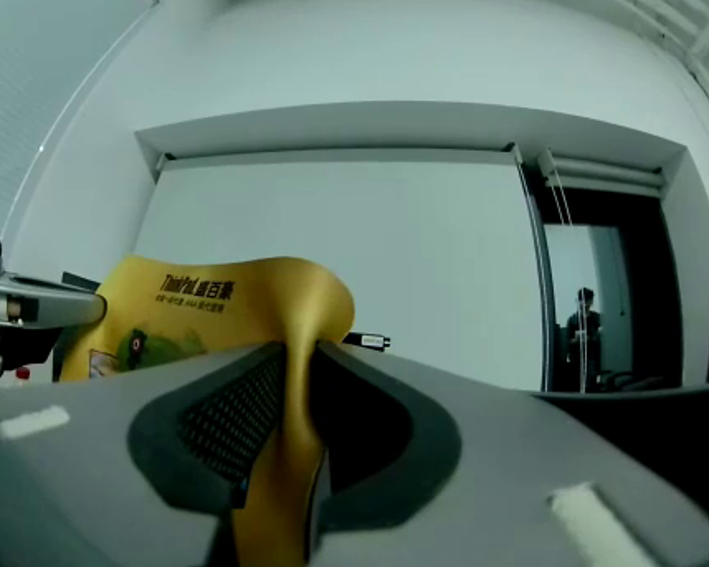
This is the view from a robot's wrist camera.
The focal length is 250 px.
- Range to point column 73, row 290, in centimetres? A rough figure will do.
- About 13 centimetres from the camera.
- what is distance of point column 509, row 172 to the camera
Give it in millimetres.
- The depth is 656 millimetres.
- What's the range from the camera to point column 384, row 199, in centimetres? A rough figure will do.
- Looks like 65 centimetres.
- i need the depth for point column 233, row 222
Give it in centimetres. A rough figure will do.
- Around 65 centimetres.
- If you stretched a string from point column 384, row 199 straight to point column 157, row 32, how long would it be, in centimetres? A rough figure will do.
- It's about 115 centimetres.
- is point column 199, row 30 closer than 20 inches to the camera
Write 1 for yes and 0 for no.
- 0
